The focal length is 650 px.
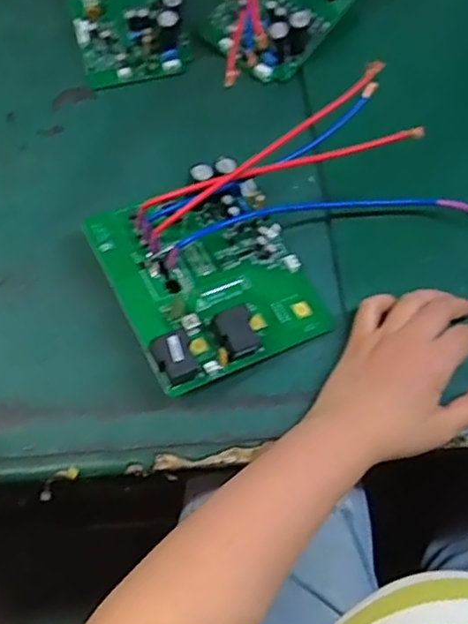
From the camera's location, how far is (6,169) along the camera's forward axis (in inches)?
21.34

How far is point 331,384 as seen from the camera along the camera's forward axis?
0.452 meters

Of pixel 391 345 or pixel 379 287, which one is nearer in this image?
pixel 391 345

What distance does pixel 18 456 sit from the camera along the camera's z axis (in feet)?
1.469

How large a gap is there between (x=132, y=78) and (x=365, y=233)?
0.251 metres

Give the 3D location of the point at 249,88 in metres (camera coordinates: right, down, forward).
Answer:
(0.014, -0.200, 0.590)

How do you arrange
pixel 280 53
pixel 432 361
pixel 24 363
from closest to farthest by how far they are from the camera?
1. pixel 432 361
2. pixel 24 363
3. pixel 280 53

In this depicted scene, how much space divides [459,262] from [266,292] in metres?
0.153

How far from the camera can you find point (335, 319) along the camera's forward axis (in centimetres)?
49.0

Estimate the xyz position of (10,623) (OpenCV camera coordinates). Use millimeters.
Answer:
(-360, 501, 1006)

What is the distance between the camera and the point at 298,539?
39.3 cm

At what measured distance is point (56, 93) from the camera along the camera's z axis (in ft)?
1.876

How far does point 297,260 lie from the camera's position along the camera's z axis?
1.658ft

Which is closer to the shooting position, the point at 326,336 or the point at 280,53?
the point at 326,336

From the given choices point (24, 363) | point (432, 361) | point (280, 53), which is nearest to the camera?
point (432, 361)

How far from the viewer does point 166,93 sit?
1.892ft

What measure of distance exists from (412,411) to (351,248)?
15.1cm

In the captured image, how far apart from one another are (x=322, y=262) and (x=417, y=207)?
0.293 feet

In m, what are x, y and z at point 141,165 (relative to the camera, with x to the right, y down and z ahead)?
(-0.079, -0.125, 0.558)

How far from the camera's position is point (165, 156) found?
56.6 cm

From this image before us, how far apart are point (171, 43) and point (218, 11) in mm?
58

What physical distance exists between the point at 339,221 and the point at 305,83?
147 mm

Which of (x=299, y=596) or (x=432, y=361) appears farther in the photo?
(x=299, y=596)
